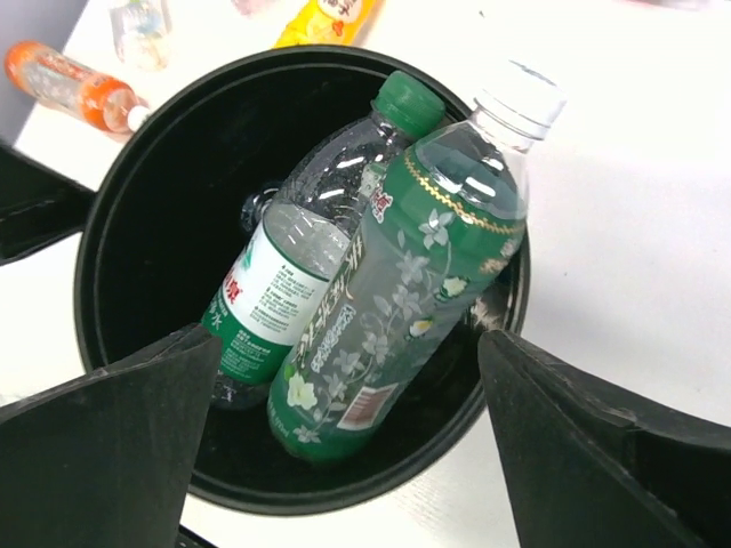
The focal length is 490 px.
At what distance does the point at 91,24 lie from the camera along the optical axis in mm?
662

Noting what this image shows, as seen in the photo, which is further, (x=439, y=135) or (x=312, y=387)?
(x=312, y=387)

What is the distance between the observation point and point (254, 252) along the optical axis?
263 mm

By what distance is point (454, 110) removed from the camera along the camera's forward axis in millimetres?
235

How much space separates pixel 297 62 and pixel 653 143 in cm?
38.0

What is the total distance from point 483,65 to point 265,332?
0.410 meters

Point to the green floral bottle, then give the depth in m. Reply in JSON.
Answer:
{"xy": [394, 274], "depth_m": 0.200}

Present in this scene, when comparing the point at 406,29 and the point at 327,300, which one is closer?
the point at 327,300

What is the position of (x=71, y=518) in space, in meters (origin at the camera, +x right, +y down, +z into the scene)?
(-0.045, 0.037, 0.073)

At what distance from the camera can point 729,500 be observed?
5.3 centimetres

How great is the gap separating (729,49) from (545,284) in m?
0.294

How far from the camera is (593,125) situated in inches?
19.52

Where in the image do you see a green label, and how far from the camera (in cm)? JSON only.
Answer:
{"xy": [274, 285], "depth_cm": 25.7}

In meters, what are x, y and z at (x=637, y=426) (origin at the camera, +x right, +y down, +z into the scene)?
(0.041, 0.023, 0.075)

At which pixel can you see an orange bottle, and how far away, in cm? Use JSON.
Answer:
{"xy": [71, 82], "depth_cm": 56.6}

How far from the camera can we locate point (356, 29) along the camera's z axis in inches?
21.56

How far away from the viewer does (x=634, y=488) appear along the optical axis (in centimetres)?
7.0

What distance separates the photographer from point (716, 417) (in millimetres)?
425

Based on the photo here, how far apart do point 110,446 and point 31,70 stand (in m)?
0.678

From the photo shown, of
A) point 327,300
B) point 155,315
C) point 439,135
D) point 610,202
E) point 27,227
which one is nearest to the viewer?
point 439,135
